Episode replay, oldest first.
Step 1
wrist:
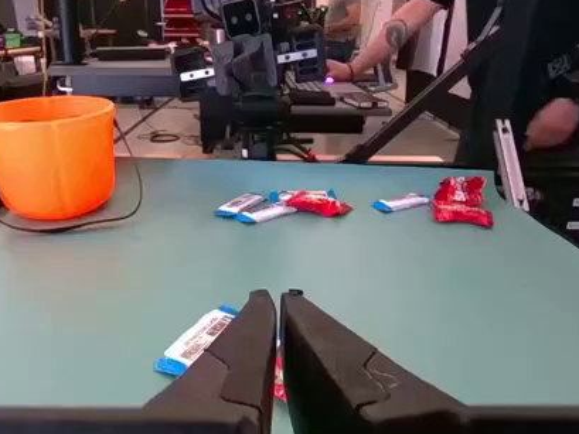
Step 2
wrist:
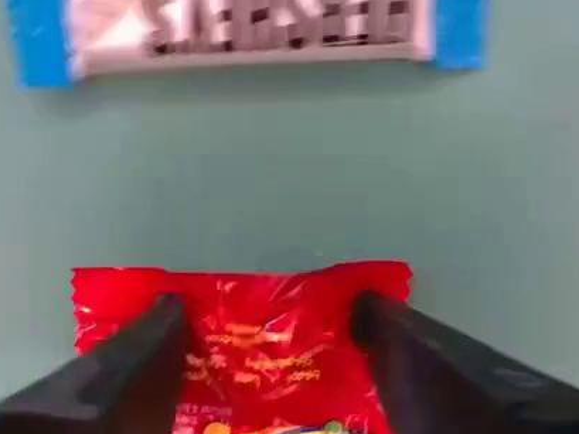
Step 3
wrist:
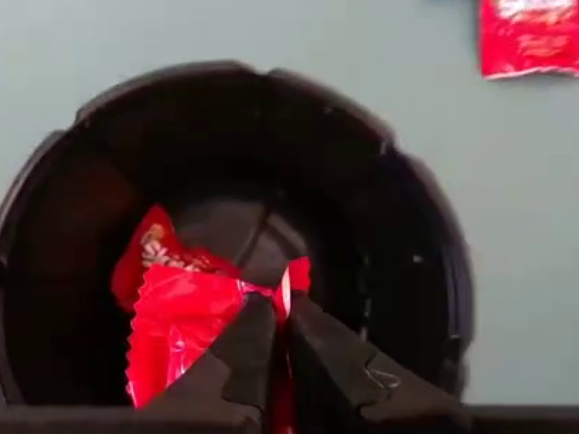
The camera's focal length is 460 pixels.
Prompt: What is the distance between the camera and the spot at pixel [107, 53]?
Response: 295 mm

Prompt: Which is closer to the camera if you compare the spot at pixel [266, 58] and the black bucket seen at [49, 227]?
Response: the black bucket seen at [49, 227]

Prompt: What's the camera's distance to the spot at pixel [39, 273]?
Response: 165 mm

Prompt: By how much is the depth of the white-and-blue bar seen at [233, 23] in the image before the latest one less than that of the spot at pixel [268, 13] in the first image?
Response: 469 mm

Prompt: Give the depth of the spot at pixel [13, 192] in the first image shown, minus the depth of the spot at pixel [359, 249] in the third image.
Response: 318 mm

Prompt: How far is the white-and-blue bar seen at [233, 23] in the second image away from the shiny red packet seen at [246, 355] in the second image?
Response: 63 mm

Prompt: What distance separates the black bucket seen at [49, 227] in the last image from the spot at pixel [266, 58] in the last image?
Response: 196 mm

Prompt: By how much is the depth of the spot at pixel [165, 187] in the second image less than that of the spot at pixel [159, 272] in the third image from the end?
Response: 336 mm

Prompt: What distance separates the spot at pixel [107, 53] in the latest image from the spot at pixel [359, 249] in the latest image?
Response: 211 mm

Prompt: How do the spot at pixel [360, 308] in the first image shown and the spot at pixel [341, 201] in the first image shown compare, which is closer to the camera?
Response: the spot at pixel [360, 308] in the first image shown

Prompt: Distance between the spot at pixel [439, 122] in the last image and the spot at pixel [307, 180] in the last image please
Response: 143 mm

